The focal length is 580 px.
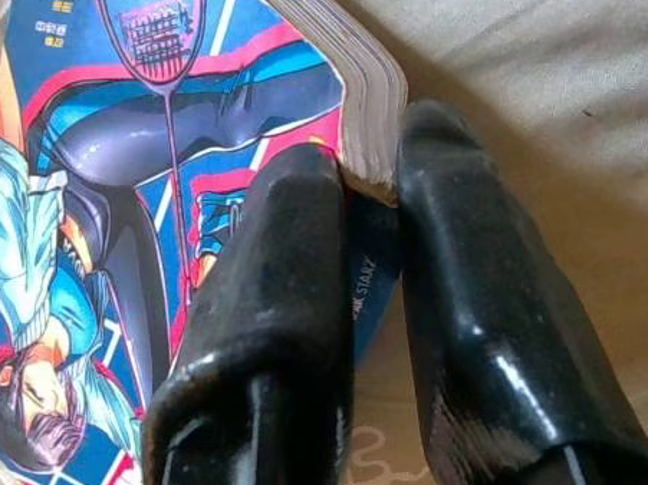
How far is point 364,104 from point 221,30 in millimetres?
40

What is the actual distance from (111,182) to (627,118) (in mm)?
121

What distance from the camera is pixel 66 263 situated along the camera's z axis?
16.9cm

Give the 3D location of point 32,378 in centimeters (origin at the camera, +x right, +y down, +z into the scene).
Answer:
(-9.3, 4.3, 18.9)

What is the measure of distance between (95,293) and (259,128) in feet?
0.263

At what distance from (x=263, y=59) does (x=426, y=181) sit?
0.186 ft

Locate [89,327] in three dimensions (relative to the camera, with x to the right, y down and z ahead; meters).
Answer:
(-0.069, 0.025, 0.173)

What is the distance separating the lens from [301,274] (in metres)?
0.060

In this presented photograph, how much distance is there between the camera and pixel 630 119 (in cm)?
9.5

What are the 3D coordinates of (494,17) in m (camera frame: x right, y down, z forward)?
(0.031, -0.041, 0.101)

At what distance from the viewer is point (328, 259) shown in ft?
0.203

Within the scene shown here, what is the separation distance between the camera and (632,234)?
98 millimetres

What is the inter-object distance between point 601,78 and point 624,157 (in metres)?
0.014

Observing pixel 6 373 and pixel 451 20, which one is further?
pixel 6 373

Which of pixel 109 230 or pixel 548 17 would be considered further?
pixel 109 230

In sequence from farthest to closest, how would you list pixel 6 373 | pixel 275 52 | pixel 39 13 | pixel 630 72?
pixel 6 373 → pixel 39 13 → pixel 275 52 → pixel 630 72

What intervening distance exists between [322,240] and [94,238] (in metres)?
0.115

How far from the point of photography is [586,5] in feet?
0.304

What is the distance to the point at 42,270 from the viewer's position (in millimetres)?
175

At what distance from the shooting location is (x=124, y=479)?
17.6 cm

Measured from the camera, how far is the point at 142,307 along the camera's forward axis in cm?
16.0

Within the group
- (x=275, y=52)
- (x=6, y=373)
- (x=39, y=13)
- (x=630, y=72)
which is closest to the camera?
(x=630, y=72)

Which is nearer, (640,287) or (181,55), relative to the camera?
(640,287)
